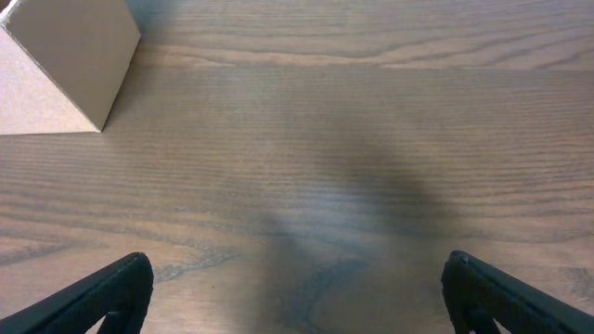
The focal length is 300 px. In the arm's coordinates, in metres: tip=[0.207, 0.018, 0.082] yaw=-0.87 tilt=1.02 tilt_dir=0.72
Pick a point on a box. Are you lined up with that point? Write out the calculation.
Box: pixel (69, 38)
Going straight down, the gripper lands at: (300, 316)
Error right in the picture ≈ -0.162 m
Error up in the picture ≈ 0.169 m
Picture right, in the arm's axes = (cos(yaw), sin(yaw)) = (cos(-0.87), sin(-0.87)) = (0.645, -0.764)
Picture up, in the arm's axes = (-sin(yaw), cos(yaw)) = (0.764, 0.645)
Move = error right · picture right + error up · picture up = -0.162 · (0.645, -0.764) + 0.169 · (0.764, 0.645) = (0.025, 0.233) m
Goal = tip + move = (0.207, 0.018) + (0.025, 0.233) = (0.232, 0.251) m
Distance to move = √(0.025² + 0.233²) = 0.234 m
Lined up (within 0.02 m)? 0.234 ≥ 0.02, so no
